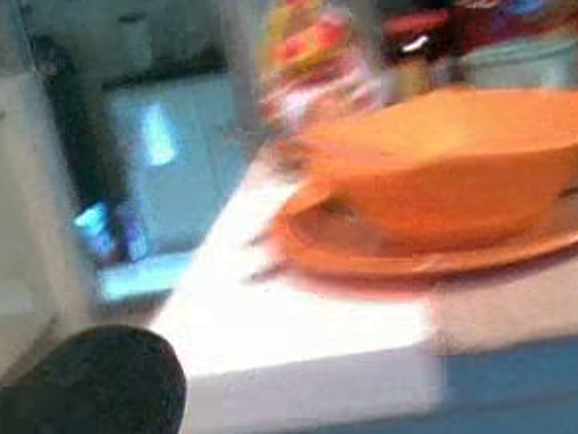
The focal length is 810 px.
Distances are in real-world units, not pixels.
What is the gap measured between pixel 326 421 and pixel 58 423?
27.8 centimetres

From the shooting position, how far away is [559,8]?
637 mm

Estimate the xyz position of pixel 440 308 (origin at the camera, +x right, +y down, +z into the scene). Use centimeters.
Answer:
(6.7, 4.0, 34.7)

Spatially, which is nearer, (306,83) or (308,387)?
(308,387)

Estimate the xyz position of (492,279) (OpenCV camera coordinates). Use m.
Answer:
(0.094, 0.029, 0.366)

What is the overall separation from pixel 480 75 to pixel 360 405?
1.046 ft

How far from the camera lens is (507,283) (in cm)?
35.8

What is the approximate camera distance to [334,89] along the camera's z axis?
652 mm

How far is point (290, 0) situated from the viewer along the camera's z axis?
0.670m

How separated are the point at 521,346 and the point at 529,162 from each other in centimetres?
8.7

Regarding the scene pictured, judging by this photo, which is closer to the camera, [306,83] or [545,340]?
[545,340]

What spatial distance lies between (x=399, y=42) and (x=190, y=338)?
42.0 centimetres

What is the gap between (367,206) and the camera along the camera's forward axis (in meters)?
0.393

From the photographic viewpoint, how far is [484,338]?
31.2 centimetres

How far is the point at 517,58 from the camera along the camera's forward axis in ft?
1.810

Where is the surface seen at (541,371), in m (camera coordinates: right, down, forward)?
(0.103, 0.063, 0.317)

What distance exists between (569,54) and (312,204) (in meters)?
0.211

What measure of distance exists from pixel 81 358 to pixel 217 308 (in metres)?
0.317

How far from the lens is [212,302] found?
413mm

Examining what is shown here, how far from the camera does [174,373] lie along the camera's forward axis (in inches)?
3.91

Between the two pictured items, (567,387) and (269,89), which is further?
(269,89)
